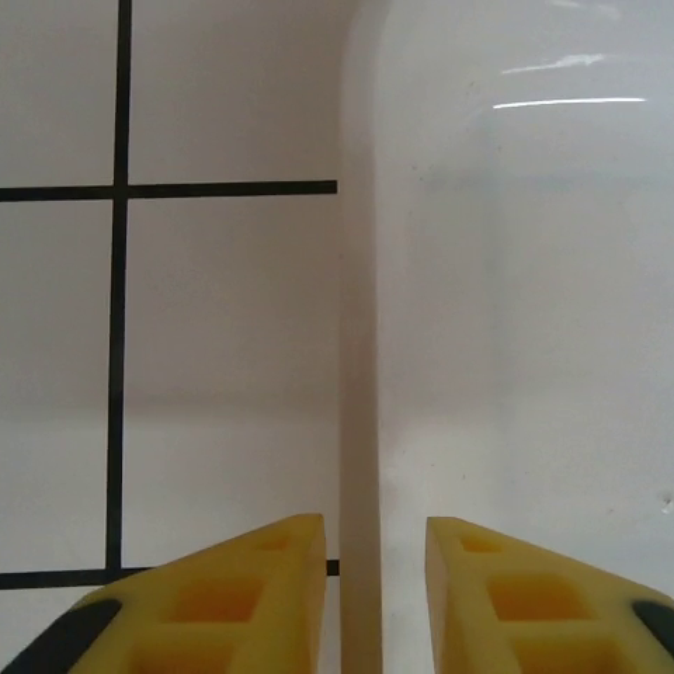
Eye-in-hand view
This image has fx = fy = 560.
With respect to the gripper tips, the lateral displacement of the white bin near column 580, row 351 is 54 mm right.
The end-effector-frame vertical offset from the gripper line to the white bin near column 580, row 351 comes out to 5 mm up.
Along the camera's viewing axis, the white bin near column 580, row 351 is 145 mm out.
